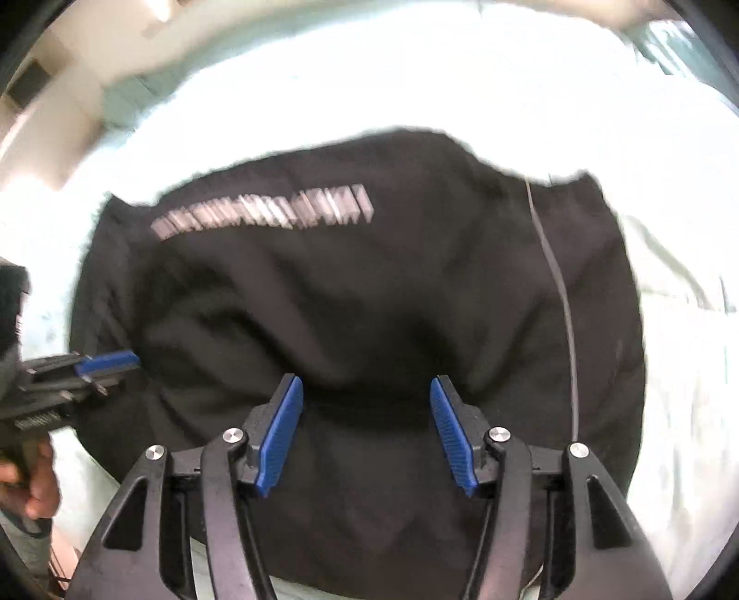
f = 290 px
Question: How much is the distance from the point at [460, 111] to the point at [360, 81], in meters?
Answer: The distance is about 0.14 meters.

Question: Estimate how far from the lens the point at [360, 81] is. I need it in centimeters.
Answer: Approximately 28 centimeters.

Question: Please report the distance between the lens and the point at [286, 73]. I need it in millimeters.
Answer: Depth: 315 millimeters.

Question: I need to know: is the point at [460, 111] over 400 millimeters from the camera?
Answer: nope

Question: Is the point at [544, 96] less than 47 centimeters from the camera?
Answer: yep

